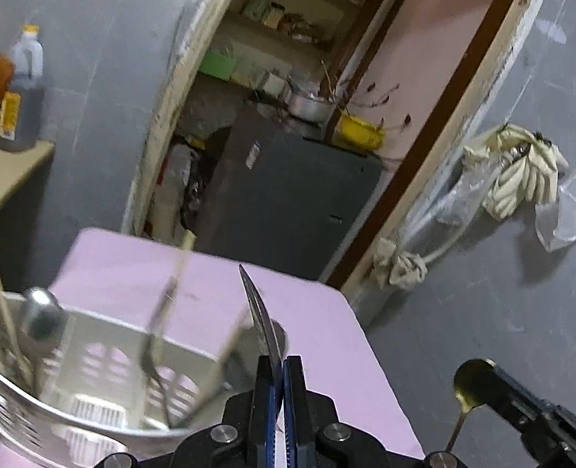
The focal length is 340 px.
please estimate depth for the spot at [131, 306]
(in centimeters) Approximately 35.6 centimeters.
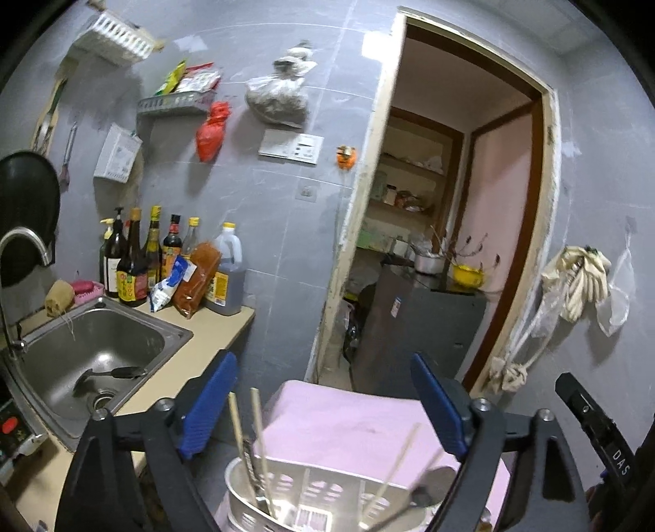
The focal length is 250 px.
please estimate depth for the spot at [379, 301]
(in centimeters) Approximately 149.3 centimeters.
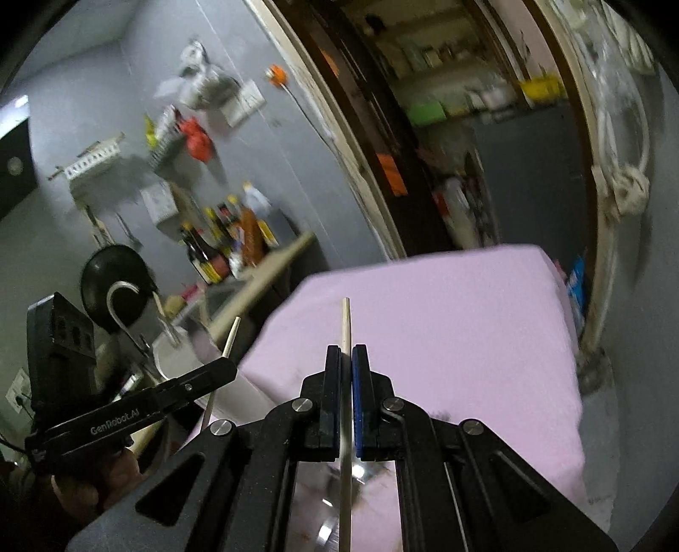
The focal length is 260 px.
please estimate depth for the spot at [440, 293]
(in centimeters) Approximately 34.0 centimeters.
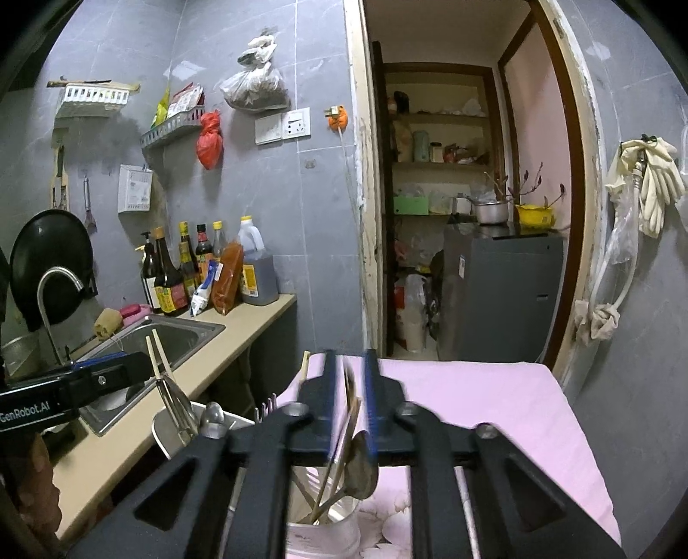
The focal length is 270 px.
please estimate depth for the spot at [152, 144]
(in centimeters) Approximately 64.2 centimeters.
